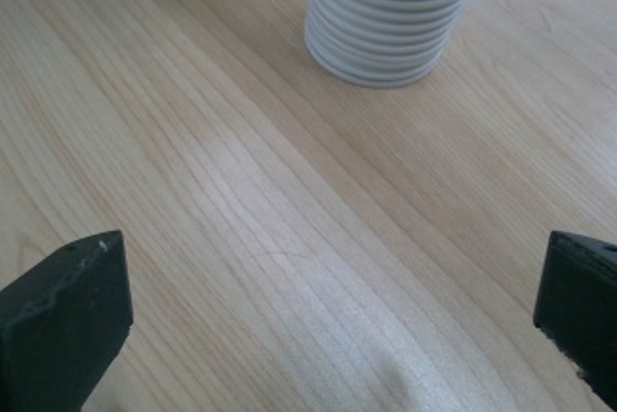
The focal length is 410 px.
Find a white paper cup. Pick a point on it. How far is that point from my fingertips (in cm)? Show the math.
Where the fingertips would meet: at (326, 250), depth: about 11.2 cm
White paper cup: at (378, 31), depth: about 17.7 cm
Ahead = object depth - fingertip depth = 17.7 - 11.2 = 6.5 cm
Right of the fingertips: about 2.7 cm
Down from the fingertips: about -8.9 cm
Total distance = sqrt(ahead^2 + right^2 + down^2) = sqrt(6.5^2 + 2.7^2 + (-8.9)^2) = 11.3 cm
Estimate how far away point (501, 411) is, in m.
0.137
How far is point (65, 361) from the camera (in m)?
0.066
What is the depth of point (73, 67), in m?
0.198
